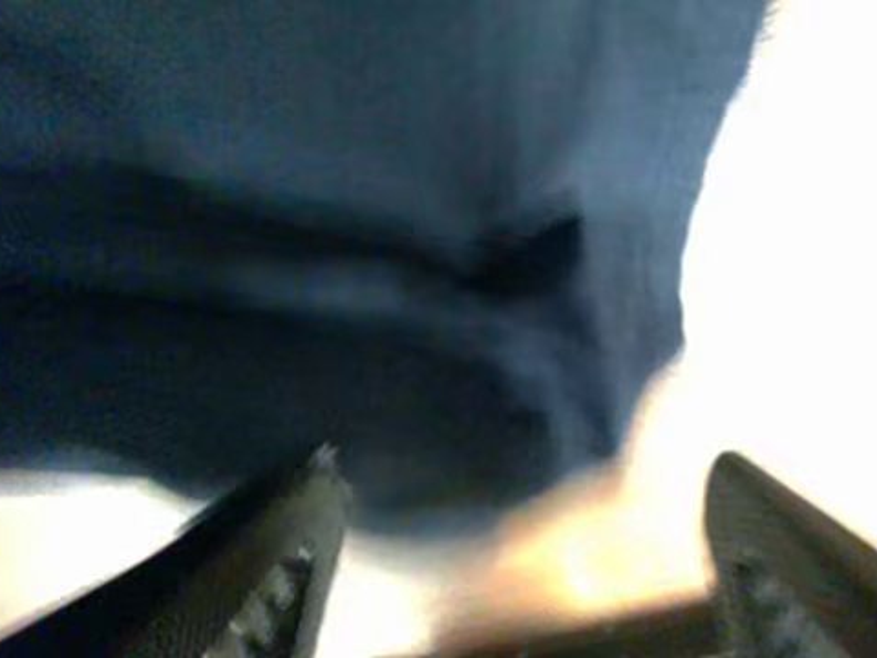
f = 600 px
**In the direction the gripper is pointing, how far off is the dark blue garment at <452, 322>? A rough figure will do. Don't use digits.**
four inches

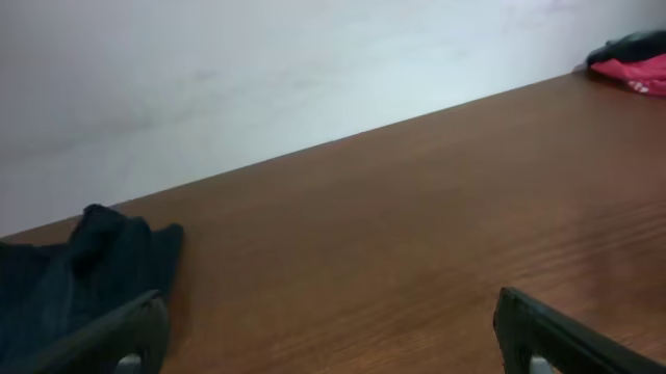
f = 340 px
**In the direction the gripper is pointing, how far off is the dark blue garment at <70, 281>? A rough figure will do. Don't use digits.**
five inches

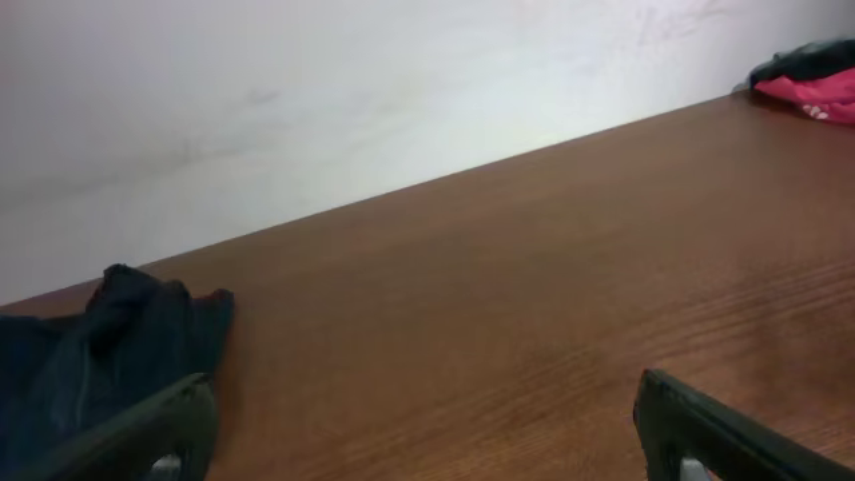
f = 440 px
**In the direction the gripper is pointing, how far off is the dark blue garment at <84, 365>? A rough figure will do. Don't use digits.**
five inches

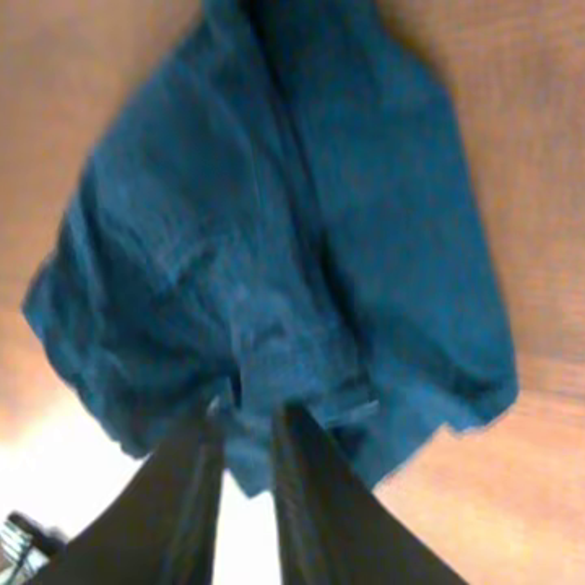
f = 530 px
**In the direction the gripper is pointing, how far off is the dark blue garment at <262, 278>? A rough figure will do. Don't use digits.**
seven inches

